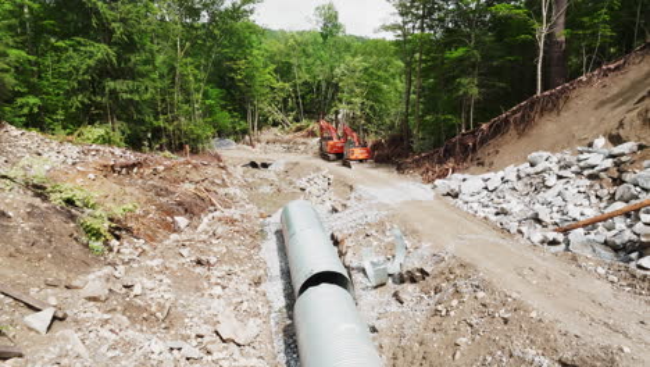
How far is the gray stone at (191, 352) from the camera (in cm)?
593.4
